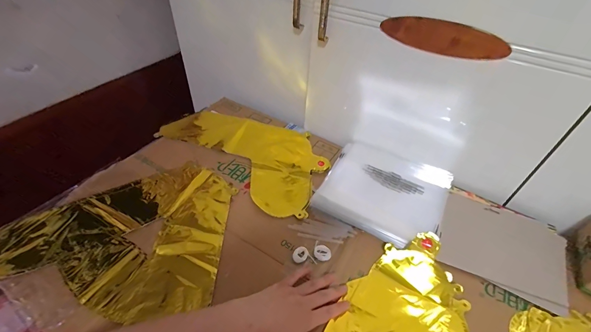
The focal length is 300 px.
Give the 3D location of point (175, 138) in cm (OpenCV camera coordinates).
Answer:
(-27.6, -6.3, 68.3)

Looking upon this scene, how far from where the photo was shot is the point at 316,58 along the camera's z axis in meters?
0.620

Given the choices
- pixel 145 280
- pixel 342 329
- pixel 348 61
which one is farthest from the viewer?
pixel 348 61

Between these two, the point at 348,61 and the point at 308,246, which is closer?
the point at 308,246

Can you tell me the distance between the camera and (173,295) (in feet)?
1.428

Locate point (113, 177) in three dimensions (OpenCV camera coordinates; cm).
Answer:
(-36.5, 2.3, 59.6)

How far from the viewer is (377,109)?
61.5cm

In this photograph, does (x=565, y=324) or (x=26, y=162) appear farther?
(x=26, y=162)

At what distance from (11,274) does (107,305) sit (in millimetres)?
175

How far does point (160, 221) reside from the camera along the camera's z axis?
52.0 centimetres

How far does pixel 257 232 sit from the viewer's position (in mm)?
514

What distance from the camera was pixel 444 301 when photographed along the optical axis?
1.466 ft

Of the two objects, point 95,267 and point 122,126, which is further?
point 122,126

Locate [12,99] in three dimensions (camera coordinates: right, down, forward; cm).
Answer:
(-76.9, -18.1, 80.7)

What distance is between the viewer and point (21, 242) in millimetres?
487

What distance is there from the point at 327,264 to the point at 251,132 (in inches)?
14.10

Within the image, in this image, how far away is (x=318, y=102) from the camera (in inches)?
27.02

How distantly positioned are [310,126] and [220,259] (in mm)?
396

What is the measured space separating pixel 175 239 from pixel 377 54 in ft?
1.573

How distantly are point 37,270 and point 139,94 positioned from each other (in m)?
0.684

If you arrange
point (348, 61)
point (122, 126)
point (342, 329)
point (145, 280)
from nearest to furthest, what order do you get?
1. point (342, 329)
2. point (145, 280)
3. point (348, 61)
4. point (122, 126)

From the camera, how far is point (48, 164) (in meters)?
0.921

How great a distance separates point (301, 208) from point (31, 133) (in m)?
0.790
